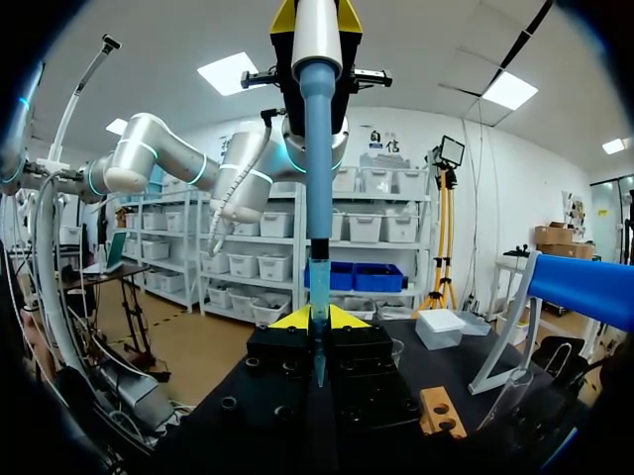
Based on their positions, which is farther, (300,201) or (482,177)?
(482,177)

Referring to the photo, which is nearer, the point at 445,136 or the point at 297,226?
the point at 445,136

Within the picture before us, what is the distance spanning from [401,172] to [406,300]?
4.519 ft

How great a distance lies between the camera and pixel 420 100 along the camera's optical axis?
1.946 m

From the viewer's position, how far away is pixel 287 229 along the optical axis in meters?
1.975

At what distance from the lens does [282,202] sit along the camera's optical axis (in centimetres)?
228.8

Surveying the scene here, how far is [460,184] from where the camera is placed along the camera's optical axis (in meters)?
2.097

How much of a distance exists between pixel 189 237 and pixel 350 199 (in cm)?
216.1

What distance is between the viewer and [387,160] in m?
2.220

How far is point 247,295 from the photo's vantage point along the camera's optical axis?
204.3 cm

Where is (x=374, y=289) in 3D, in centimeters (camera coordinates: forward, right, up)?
(166.0, 44.8, -48.9)

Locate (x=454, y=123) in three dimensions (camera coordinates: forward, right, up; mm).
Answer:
(2097, 1770, 1437)

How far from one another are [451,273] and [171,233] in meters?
3.376

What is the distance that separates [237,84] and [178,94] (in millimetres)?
841

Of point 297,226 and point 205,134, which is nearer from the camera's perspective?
point 297,226

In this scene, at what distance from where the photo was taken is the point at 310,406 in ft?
0.850

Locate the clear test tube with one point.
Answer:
(320, 341)

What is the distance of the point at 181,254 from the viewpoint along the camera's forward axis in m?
2.614
